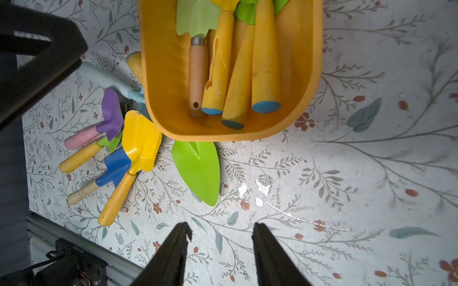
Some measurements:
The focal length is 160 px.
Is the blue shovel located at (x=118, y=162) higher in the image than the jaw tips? Yes.
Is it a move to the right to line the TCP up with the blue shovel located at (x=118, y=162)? No.
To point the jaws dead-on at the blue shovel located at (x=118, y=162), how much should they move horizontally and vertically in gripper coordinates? Left: 19.4 cm and down: 8.0 cm.
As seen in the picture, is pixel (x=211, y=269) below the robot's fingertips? Yes.
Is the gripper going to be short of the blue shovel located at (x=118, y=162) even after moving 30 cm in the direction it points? No.
